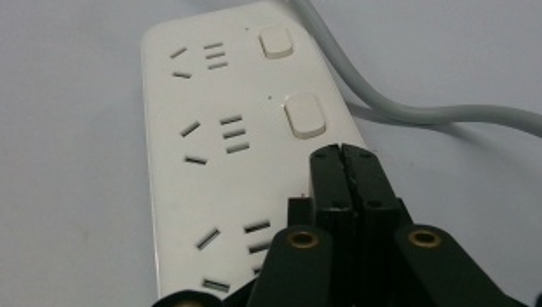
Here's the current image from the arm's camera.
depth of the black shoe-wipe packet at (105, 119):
not visible
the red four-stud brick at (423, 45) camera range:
red four-stud brick not visible
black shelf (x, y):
can't see any black shelf
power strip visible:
Y
